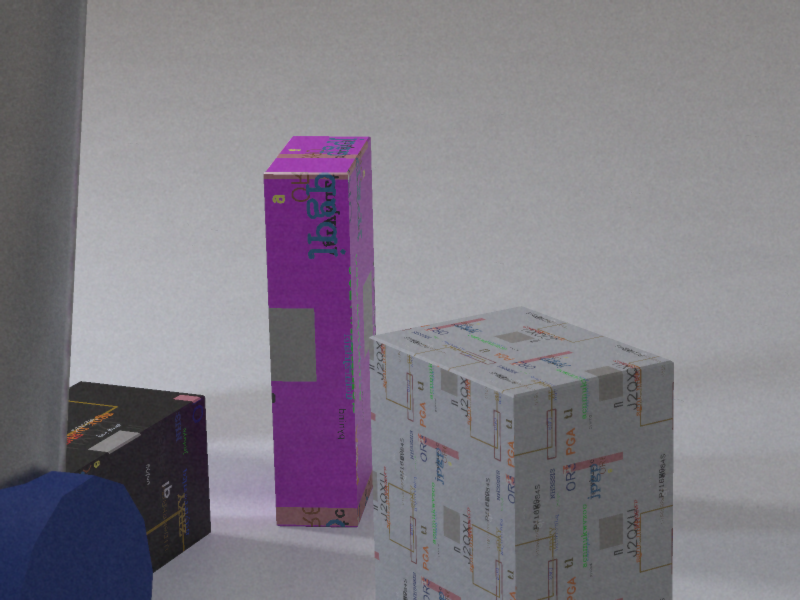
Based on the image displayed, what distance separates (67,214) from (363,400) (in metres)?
0.479

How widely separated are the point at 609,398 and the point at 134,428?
34.2 centimetres

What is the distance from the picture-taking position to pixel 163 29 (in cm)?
262.2

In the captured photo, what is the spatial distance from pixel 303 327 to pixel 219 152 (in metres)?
0.867

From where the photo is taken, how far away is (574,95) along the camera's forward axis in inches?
87.64

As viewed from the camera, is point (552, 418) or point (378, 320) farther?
point (378, 320)

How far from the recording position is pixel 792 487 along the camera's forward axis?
1.241 meters

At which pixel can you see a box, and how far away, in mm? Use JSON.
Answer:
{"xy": [321, 327], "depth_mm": 1176}

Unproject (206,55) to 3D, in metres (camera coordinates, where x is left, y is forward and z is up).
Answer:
(0.186, 2.465, 0.235)

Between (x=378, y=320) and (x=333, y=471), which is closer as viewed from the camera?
(x=333, y=471)

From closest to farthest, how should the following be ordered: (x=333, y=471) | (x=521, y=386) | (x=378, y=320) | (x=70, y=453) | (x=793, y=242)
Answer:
1. (x=521, y=386)
2. (x=70, y=453)
3. (x=333, y=471)
4. (x=378, y=320)
5. (x=793, y=242)

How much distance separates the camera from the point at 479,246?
1716mm

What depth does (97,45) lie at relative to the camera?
8.318 feet

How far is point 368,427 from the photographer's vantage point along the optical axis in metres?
1.234

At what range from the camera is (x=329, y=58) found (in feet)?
7.985

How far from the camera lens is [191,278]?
1651 millimetres

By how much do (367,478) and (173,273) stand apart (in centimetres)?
46.3

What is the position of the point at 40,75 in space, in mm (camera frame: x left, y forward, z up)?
(102, 732, 64)
